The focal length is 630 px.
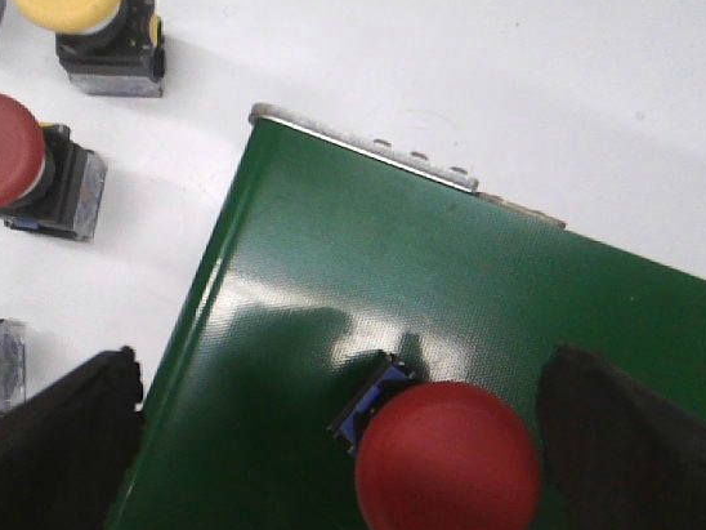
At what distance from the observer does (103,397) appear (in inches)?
4.13

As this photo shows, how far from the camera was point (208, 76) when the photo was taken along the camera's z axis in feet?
0.92

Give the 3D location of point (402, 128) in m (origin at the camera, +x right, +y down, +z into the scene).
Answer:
(0.023, -0.062, 0.285)

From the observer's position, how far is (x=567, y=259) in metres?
0.21

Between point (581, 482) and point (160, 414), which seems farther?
point (160, 414)

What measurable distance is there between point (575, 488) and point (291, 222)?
125 mm

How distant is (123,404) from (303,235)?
10.4 cm

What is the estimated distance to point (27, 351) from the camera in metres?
0.27

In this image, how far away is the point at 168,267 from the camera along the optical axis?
272 mm

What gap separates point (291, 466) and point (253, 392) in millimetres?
26

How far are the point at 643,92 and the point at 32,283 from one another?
0.936 ft

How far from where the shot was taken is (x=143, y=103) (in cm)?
27.7

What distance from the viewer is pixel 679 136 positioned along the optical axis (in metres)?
0.29

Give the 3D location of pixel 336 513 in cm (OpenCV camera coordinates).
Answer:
(-0.5, 7.7, 20.0)

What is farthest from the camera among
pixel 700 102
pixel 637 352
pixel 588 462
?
pixel 700 102

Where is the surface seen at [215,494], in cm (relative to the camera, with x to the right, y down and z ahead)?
(-4.3, 7.1, 19.8)

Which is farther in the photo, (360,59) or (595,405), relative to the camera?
(360,59)

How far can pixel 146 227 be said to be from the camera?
0.27m

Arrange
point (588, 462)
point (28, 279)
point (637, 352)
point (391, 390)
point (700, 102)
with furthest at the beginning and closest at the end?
point (700, 102) > point (28, 279) > point (637, 352) > point (391, 390) > point (588, 462)

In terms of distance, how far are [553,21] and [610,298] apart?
0.493 feet

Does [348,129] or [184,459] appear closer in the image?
[184,459]

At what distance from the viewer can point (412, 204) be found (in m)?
0.21

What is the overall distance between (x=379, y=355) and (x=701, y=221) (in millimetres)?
179
